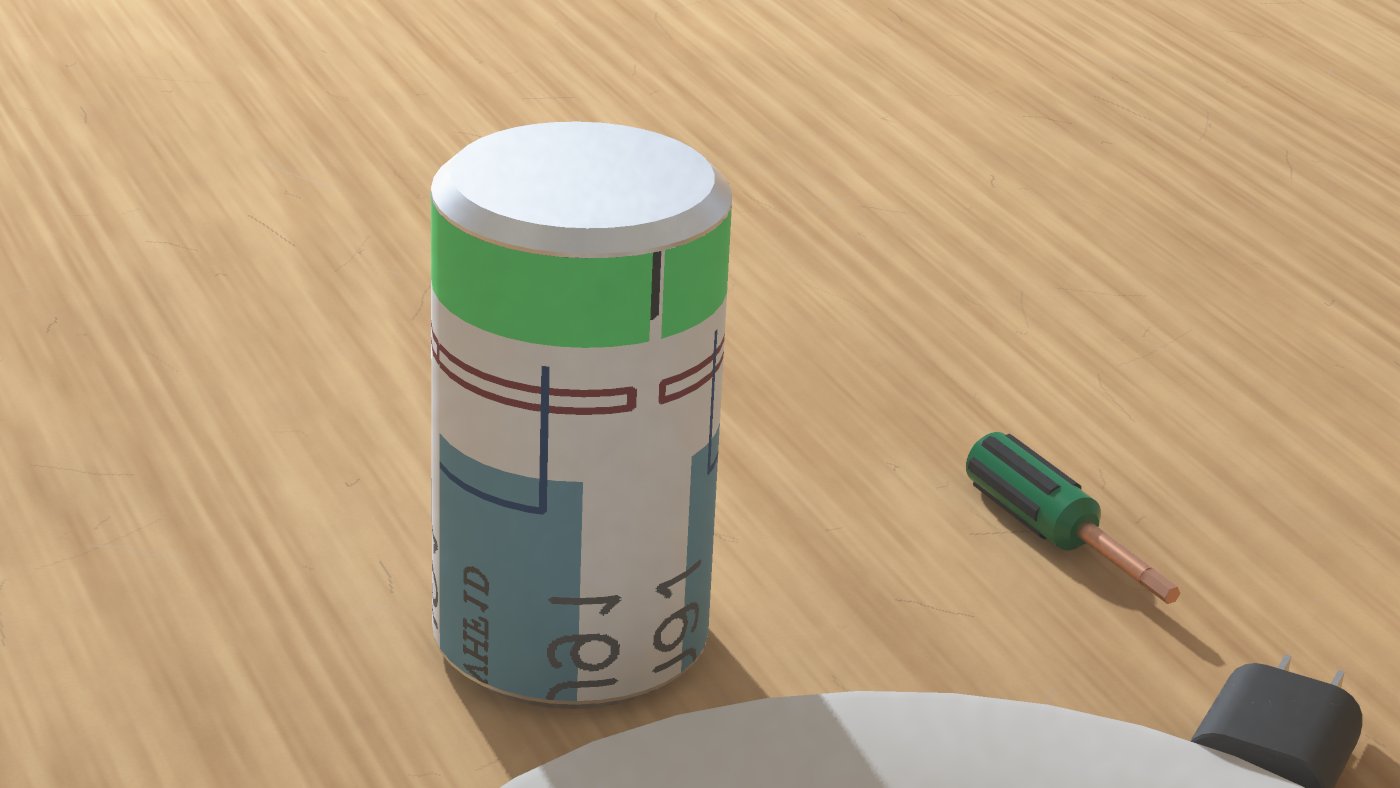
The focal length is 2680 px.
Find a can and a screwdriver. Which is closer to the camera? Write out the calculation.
Can: pixel (575, 409), depth ≈ 57.7 cm
Screwdriver: pixel (1052, 505), depth ≈ 68.5 cm
Comparison: 57.7 < 68.5
Closer: can
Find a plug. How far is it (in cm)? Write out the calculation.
Position in the image: (1284, 723)
Edge pixels: (1222, 688), (1356, 742)
Apparent span = √((1356 − 1222)² + (742 − 688)²) = 144 px
True span ≈ 3.2 cm
Distance from the camera = focal length × true span ÷ apparent span = 2680 × 3.2 ÷ 144 = 59.6 cm
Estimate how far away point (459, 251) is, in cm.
57.2
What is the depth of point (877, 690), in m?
0.631
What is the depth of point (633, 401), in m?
0.579
